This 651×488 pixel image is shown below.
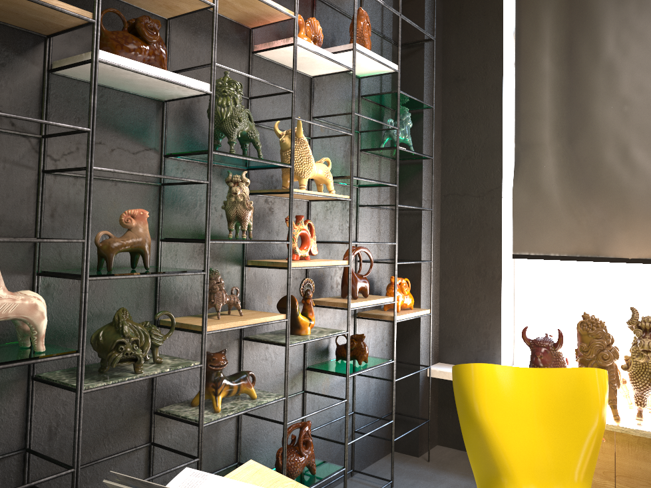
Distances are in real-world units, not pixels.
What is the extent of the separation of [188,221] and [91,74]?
0.83 meters

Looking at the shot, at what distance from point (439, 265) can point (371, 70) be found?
1.48 metres

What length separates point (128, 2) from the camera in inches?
84.7

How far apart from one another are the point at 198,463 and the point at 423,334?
81.7 inches

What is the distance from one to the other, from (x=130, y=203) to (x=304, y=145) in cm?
89

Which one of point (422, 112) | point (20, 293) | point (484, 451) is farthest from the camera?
point (422, 112)

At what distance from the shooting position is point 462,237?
13.3ft

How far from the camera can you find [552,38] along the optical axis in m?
3.71

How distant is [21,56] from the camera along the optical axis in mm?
1850

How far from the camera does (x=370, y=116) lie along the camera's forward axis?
3.67m

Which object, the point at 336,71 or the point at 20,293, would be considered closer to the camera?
the point at 20,293

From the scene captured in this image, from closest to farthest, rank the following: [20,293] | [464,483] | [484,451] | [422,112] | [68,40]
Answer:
[20,293] → [68,40] → [484,451] → [464,483] → [422,112]

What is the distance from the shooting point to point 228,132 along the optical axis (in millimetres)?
2357

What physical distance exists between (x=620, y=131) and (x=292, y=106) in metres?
2.10

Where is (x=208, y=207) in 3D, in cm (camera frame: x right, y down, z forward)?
(-44, -14, 218)

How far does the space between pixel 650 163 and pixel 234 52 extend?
8.03 feet

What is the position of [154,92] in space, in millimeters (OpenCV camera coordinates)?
(-649, -573, 2192)

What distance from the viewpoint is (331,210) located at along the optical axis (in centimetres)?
334

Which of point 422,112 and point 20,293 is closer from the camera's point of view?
point 20,293

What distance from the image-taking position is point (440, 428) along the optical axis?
13.6 feet

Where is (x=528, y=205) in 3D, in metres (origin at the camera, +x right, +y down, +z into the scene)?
(1.31, -0.25, 3.79)

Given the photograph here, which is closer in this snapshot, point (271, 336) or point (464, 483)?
point (271, 336)

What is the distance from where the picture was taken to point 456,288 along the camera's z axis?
4.07 m
